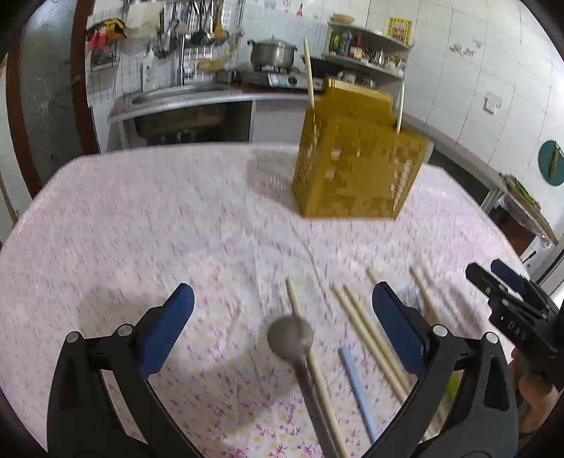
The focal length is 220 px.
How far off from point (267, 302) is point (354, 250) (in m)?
0.12

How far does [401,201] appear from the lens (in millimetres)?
276

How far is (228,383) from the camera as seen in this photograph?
12.5cm

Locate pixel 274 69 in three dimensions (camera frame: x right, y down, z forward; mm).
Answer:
(-37, -847, 973)

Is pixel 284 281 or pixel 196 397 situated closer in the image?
pixel 196 397

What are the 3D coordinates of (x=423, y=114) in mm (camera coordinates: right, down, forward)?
(1218, -948, 1403)

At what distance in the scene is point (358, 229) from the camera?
10.55 inches

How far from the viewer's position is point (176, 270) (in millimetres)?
188

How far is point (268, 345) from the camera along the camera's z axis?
152 mm

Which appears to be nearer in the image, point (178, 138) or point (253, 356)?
point (253, 356)

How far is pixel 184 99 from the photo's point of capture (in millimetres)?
662

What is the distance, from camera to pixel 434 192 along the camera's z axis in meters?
0.39

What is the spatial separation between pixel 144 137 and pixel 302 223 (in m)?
0.87

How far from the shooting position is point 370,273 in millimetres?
216

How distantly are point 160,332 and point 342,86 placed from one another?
11.73 inches

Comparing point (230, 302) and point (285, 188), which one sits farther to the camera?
point (285, 188)

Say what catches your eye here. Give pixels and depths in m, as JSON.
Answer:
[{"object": "mustard-yellow perforated plastic utensil holder", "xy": [356, 166], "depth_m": 0.228}, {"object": "pink floral cloth", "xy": [141, 229], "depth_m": 0.214}]

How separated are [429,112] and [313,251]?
6.302 ft
